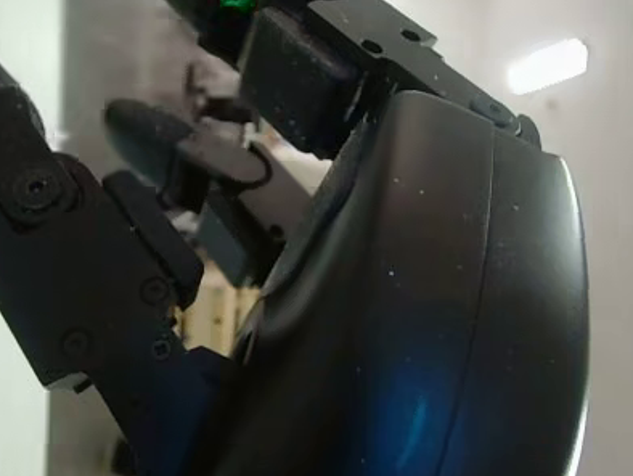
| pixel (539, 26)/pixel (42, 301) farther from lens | pixel (539, 26) |
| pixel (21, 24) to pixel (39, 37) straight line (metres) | 0.03 |
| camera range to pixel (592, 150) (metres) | 2.98 |
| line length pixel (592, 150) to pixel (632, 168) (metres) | 0.25 |
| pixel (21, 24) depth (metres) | 0.47 |
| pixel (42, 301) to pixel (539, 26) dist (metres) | 3.92 |
